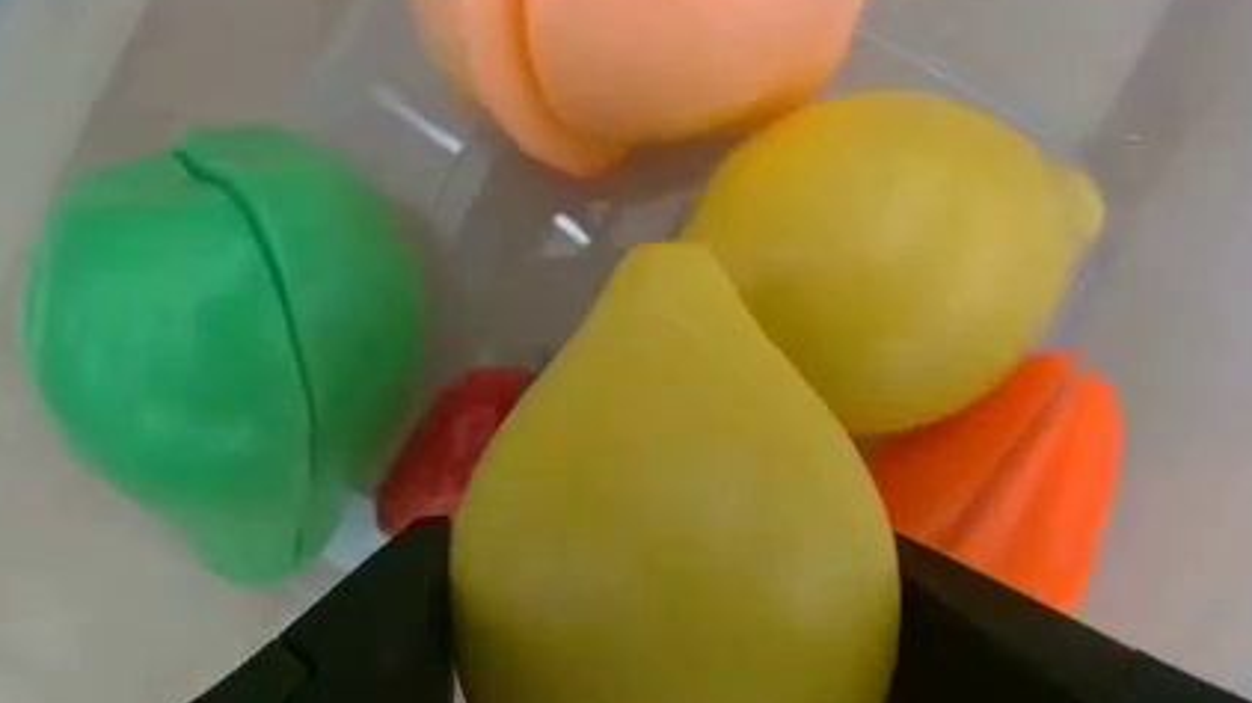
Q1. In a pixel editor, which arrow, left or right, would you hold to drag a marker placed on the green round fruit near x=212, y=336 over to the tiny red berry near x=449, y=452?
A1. right

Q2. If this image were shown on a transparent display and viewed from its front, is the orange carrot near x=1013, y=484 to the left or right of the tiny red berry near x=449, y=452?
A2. right

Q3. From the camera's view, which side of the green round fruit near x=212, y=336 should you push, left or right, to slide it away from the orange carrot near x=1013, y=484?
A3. right

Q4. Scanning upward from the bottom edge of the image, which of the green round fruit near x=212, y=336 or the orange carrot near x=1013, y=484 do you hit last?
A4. the green round fruit

